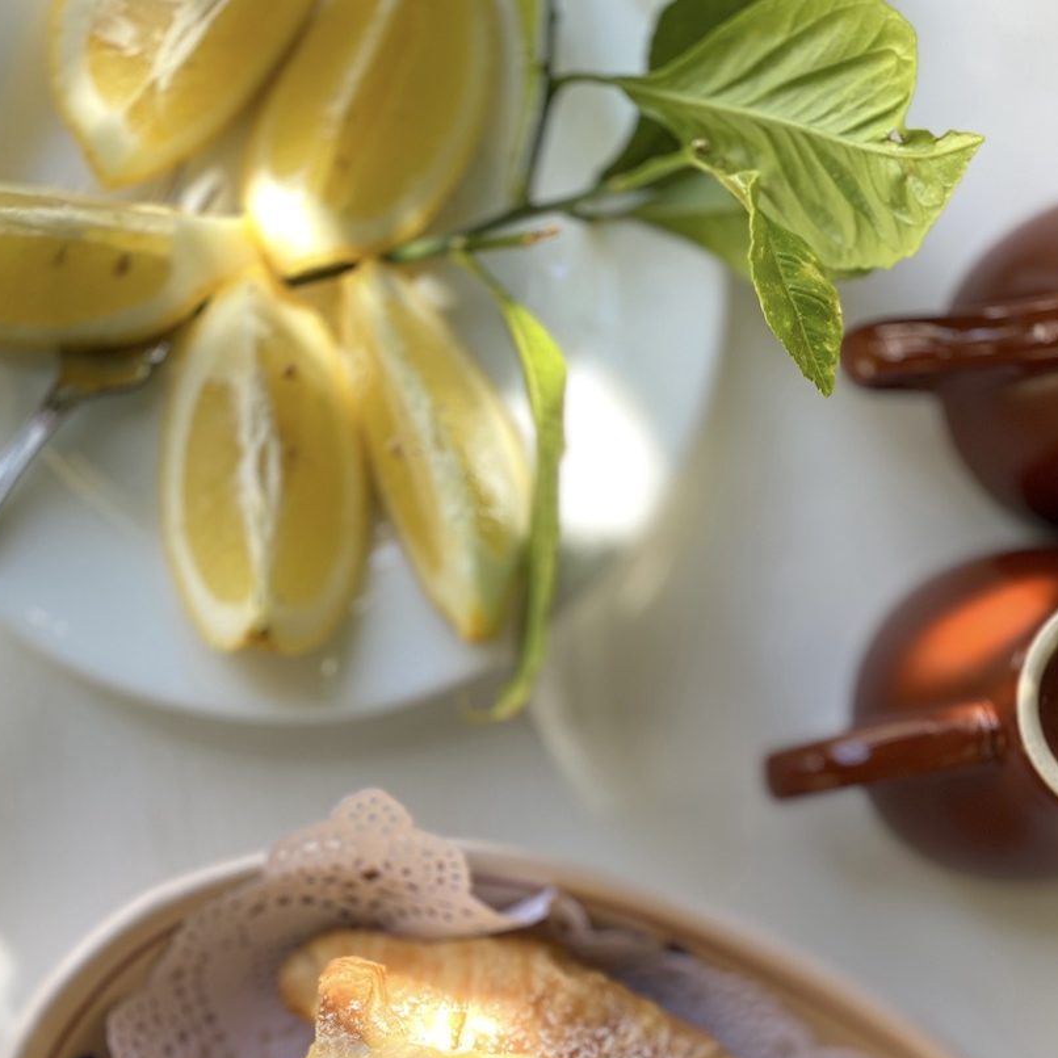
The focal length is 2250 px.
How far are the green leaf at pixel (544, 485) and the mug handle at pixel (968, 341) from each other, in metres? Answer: 0.087 m.
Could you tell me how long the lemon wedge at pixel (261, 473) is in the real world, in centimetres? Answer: 7.7 cm.
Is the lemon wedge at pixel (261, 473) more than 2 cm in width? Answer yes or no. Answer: Yes.
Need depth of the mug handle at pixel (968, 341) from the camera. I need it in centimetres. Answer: 43.8 cm.
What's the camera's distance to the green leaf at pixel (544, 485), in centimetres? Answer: 44.9 cm.
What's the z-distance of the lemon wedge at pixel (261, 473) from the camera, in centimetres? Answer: 46.4 cm.
